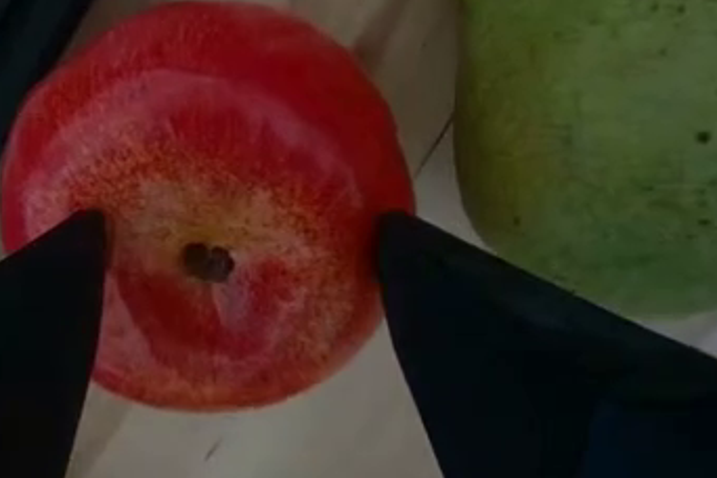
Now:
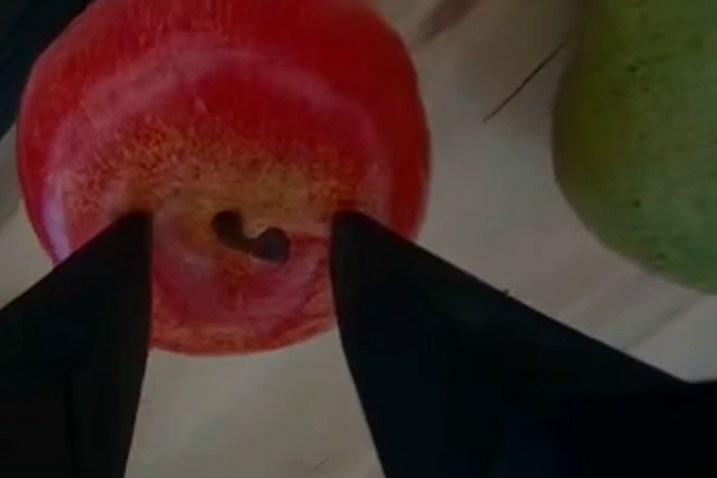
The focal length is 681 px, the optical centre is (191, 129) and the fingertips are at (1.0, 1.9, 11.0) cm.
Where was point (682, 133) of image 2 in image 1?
[535, 139]
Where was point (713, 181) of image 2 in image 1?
[572, 182]
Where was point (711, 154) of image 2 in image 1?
[563, 155]
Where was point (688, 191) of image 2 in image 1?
[554, 198]
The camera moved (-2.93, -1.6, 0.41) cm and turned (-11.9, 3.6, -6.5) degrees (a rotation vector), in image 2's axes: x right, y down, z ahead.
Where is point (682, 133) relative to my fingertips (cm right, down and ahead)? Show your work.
Same point in image 1: (535, 139)
Lens distortion: small
With the camera's turn undone = (535, 139) rotated by (11.9, -3.6, 6.5) degrees = (491, 34)
Shift in x = 491 - 682 = -191 px
Pixels from centre = 491 - 191 = 300 px
Depth = (focal length * move right - pixels from centre * move ahead) / shift = (681 * (-2.93) - 300 * 0.41) / (-191) = (-1995.33 - 123) / (-191) = -2118.33 / (-191) = 11.1 cm
Right of the camera = (x - centre x) * depth / focal length = (682 - 191) * 11.1 / 681 = 8.0 cm
Down from the camera = (y - centre y) * depth / focal length = (133 - 129) * 11.1 / 681 = 0.1 cm
Offset = (right, down, depth) - fingertips = (8.0, 0.1, 11.1) - (1.0, 1.9, 11.0) = (7.0, -1.8, 0.1) cm
Between the fingers? no
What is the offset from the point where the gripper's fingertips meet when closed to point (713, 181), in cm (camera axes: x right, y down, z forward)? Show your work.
Same point in image 1: (572, 182)
Lens distortion: small
With the camera's turn undone = (572, 182) rotated by (11.9, -3.6, 6.5) degrees = (517, 80)
Shift in x = 517 - 713 = -196 px
Pixels from centre = 517 - 191 = 326 px
Depth = (focal length * move right - pixels from centre * move ahead) / shift = (681 * (-2.93) - 326 * 0.41) / (-196) = (-1995.33 - 133.66) / (-196) = -2128.99 / (-196) = 10.9 cm
Right of the camera = (x - centre x) * depth / focal length = (713 - 191) * 10.9 / 681 = 8.4 cm
Down from the camera = (y - centre y) * depth / focal length = (181 - 129) * 10.9 / 681 = 0.8 cm
Offset = (right, down, depth) - fingertips = (8.4, 0.8, 10.9) - (1.0, 1.9, 11.0) = (7.4, -1.1, -0.1) cm
Between the fingers? no
